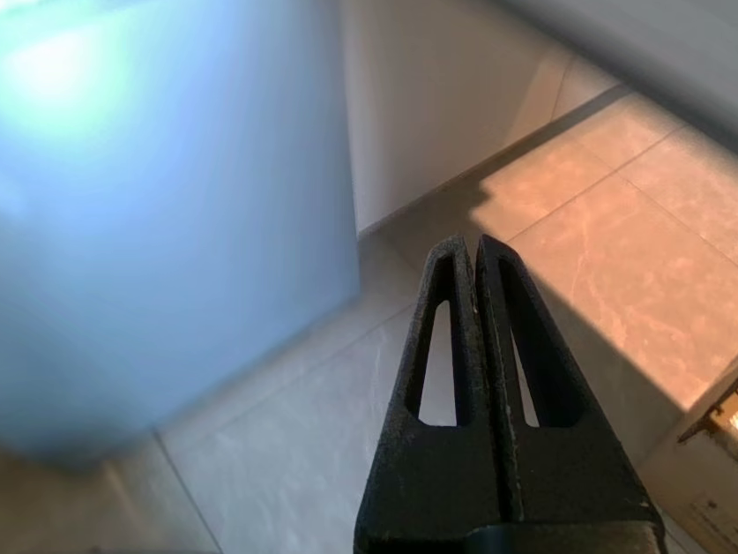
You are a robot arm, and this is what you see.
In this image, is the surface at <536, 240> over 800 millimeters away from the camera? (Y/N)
Y
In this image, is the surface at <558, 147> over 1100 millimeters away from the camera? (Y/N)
Y
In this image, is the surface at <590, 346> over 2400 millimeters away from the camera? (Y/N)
N
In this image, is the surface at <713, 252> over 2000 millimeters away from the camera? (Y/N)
N
